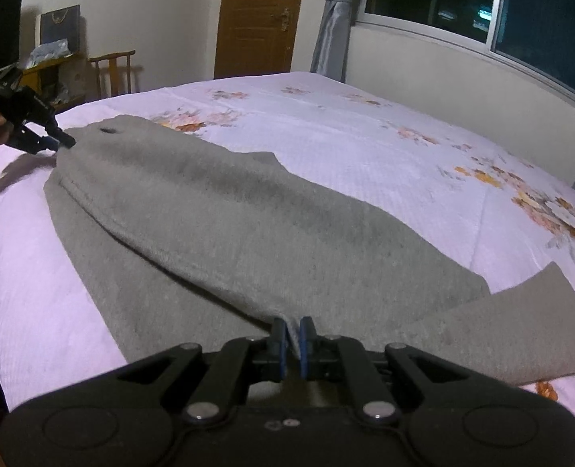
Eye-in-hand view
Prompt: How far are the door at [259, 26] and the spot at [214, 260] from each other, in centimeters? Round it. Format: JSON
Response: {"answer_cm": 237}

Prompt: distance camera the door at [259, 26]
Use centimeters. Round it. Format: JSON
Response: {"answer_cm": 190}

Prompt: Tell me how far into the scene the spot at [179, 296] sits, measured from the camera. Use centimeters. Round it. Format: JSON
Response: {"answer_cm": 17}

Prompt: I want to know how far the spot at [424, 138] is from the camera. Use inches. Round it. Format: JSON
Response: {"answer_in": 26}

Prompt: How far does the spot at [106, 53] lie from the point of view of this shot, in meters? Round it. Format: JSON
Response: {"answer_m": 1.59}

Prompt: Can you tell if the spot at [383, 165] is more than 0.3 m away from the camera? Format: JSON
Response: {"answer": true}

